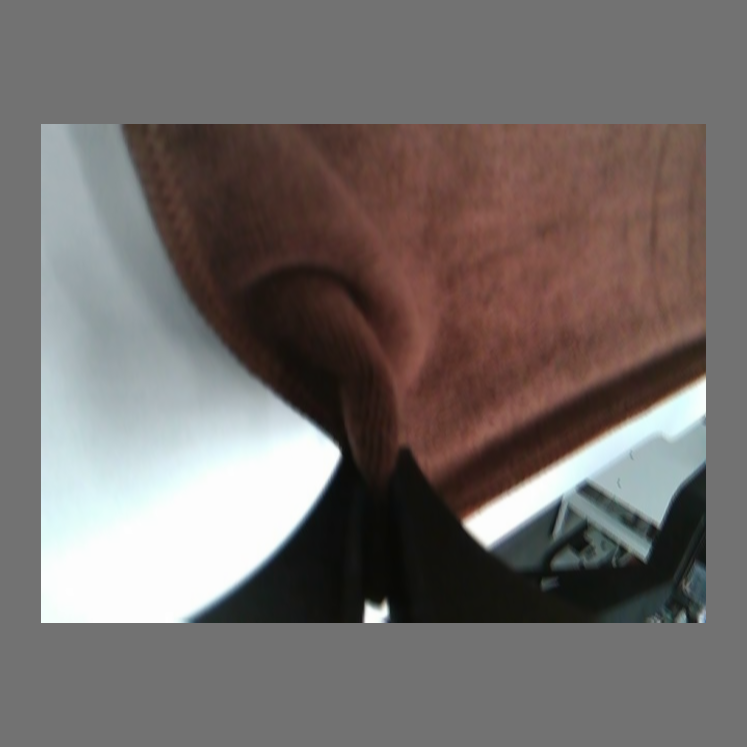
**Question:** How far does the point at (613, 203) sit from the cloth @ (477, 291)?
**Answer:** 7.0 centimetres

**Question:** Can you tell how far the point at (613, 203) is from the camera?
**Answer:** 18.7 centimetres

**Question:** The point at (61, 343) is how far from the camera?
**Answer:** 9.6 centimetres

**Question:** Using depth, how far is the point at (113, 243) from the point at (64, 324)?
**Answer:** 1.8 centimetres

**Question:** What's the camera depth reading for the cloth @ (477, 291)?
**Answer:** 16.0 centimetres

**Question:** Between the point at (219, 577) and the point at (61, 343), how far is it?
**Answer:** 8.5 centimetres

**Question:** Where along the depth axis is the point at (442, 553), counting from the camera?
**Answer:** 7.5 centimetres

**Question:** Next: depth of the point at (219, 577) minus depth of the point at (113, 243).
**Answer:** 5.3 centimetres

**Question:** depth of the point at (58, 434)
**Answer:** 10.3 centimetres

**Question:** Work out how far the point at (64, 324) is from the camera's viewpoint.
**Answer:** 9.5 centimetres

